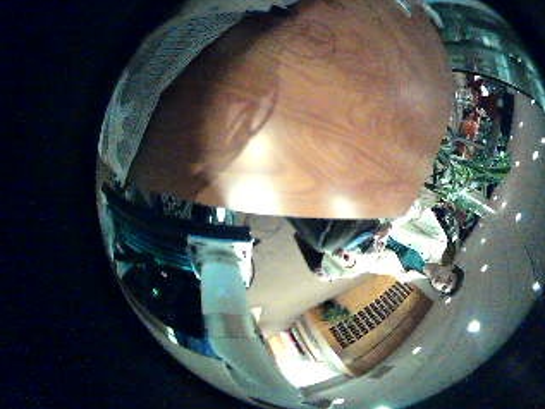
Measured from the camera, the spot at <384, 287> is three hundred nineteen centimetres away.
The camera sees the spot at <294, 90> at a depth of nine centimetres.
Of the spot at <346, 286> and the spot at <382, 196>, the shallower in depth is the spot at <382, 196>.
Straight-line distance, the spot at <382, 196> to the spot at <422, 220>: seventy-three centimetres.
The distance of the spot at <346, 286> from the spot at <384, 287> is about one hundred seventy-eight centimetres.
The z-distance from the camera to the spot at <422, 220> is forty-four centimetres.
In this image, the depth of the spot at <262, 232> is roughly one hundred thirty centimetres.
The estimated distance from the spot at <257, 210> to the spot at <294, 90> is fourteen centimetres.
